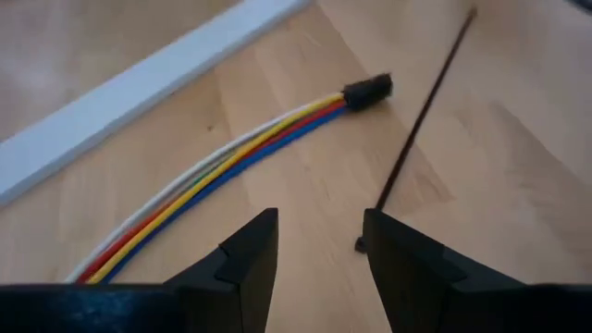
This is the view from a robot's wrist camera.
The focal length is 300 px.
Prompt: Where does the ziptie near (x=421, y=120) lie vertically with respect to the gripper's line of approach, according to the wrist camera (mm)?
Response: 12 up

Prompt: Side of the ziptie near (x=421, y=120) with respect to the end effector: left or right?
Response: right

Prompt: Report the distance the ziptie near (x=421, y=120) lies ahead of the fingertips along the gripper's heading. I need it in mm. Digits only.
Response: 134

